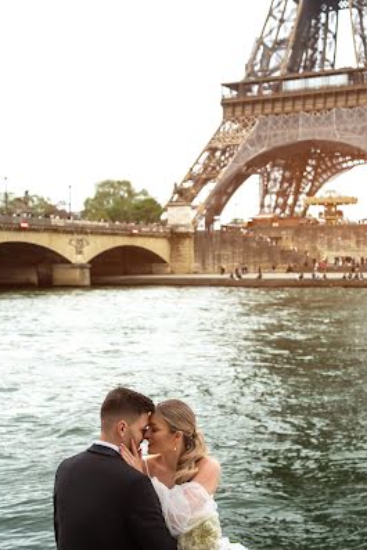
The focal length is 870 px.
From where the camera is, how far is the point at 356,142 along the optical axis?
76369mm

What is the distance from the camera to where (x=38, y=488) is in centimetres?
1018

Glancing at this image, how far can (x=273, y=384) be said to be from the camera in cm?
1724

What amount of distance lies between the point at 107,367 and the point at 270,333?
26.7 feet

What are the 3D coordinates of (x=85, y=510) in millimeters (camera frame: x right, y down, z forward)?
(-524, 1256, 4679)

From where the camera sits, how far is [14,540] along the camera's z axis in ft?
27.5

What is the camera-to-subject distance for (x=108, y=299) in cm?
4733

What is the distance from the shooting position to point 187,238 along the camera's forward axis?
75.6 m

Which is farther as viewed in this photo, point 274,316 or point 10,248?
point 10,248

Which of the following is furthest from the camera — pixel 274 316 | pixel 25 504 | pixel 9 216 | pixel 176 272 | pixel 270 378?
pixel 176 272

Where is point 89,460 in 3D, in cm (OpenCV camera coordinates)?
(-50, 100, 471)

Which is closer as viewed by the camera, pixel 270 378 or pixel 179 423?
pixel 179 423

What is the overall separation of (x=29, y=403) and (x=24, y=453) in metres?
3.89

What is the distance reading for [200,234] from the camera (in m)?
75.8

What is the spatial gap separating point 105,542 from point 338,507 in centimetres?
505

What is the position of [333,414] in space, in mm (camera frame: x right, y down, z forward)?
(2425, 2269, 14070)

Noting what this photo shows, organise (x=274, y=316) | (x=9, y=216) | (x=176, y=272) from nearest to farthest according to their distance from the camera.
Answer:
(x=274, y=316), (x=9, y=216), (x=176, y=272)

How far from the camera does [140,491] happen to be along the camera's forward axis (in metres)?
4.63

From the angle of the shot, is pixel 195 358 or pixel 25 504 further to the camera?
pixel 195 358

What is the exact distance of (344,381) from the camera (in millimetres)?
17431

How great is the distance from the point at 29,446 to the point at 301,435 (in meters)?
3.87

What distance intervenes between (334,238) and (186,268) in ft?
45.2

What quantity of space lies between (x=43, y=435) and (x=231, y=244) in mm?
63362
